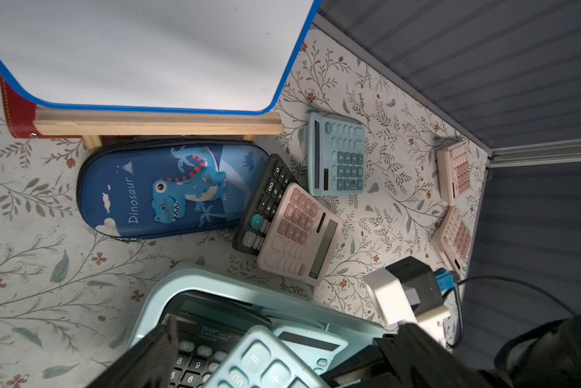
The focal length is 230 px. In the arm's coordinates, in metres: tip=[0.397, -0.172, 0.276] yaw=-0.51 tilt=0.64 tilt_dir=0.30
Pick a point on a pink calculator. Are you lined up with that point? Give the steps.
Pink calculator: at (298, 232)
Going straight down, the gripper lands at: (198, 238)
Gap right in the picture ≈ 0.134 m
Gap up in the picture ≈ 0.005 m
Picture right, in the arm's axes = (cos(yaw), sin(yaw)) = (cos(-0.51), sin(-0.51)) = (0.873, -0.488)
Picture up, in the arm's axes = (-sin(yaw), cos(yaw)) = (0.488, 0.873)
Move = gap right * picture right + gap up * picture up = 0.134 * (0.873, -0.488) + 0.005 * (0.488, 0.873) = (0.119, -0.061) m
Goal = tip + move = (0.397, -0.172) + (0.119, -0.061) = (0.516, -0.233) m
Length of the move = sqrt(0.119^2 + (-0.061)^2) = 0.134 m
Lined up (within 0.02 m)? 0.134 >= 0.02, so no
